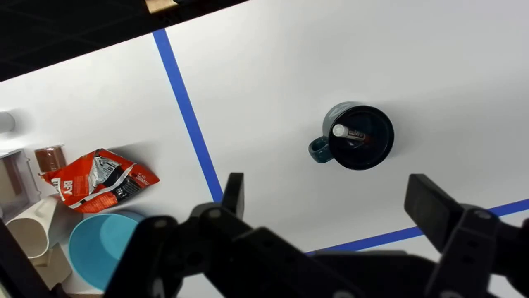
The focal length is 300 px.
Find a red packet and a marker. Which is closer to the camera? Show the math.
Red packet: pixel (96, 182), depth ≈ 52.2 cm
Marker: pixel (351, 134), depth ≈ 47.4 cm
Depths: 47.4 < 52.2
Closer to the camera: marker
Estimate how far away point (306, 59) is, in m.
0.529
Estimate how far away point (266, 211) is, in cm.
61.9
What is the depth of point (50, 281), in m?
0.637
